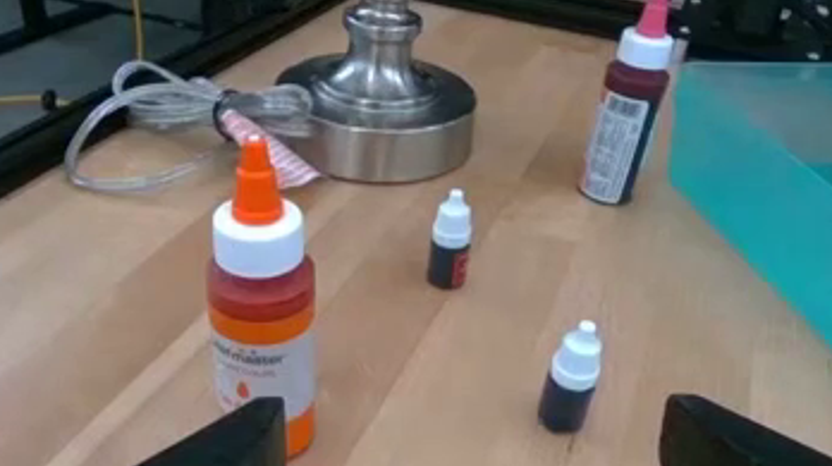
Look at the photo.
[request] If this photo were printed on clear film and viewed from the back, would the tiny bottle near (455, 216) be on the right or left of the orange-topped bottle near (257, 268)?
[reply] left
[request] Splitting the image with a vertical line between the orange-topped bottle near (257, 268) and the tiny bottle near (455, 216), is the tiny bottle near (455, 216) in the left or right part?
[reply] right
